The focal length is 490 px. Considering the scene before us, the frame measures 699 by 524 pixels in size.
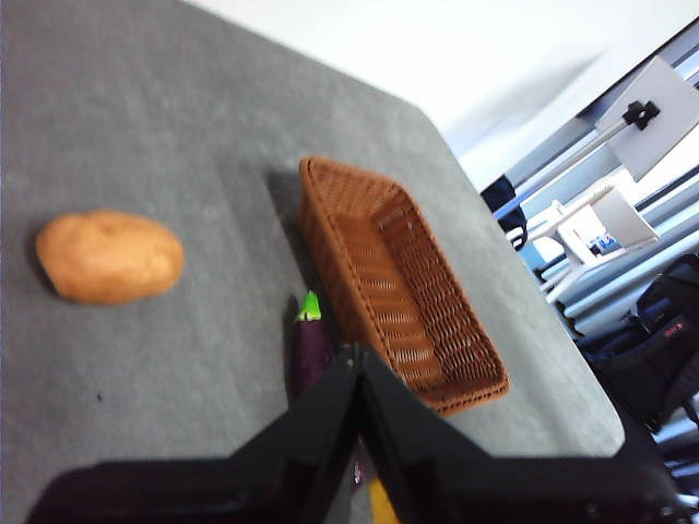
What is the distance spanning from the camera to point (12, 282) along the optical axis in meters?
0.31

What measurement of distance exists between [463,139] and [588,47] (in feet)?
1.22

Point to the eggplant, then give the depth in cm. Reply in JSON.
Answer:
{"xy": [311, 347], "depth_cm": 41.2}

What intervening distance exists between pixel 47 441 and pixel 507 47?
3.660 feet

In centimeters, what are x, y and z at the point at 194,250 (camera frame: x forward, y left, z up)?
(42.3, 13.9, 1.0)

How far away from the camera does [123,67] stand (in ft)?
1.63

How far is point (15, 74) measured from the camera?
1.310 ft

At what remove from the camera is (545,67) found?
124.6 cm

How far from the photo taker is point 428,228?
0.59 meters

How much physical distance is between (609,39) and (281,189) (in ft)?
3.72

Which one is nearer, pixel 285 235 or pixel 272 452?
pixel 272 452

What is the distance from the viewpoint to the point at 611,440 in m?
0.79

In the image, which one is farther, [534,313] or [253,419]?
[534,313]

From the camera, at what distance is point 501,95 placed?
4.187 ft

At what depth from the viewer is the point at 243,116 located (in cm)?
59.8

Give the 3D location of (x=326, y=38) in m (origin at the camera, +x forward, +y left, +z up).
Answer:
(0.824, 0.052, 0.371)

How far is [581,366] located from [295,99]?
663mm

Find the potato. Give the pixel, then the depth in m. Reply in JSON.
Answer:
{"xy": [110, 257], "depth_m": 0.305}

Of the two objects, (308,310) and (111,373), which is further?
(308,310)
